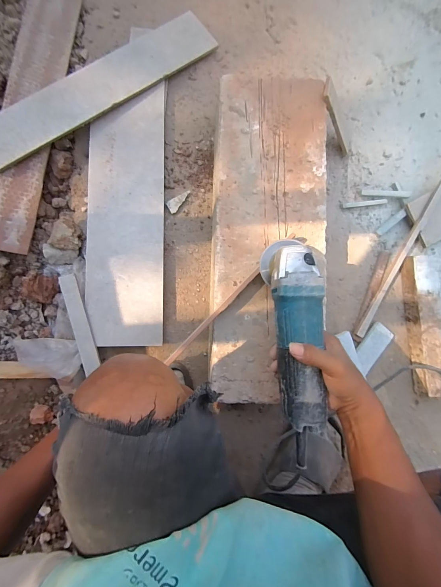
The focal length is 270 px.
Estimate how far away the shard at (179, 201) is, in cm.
57.9
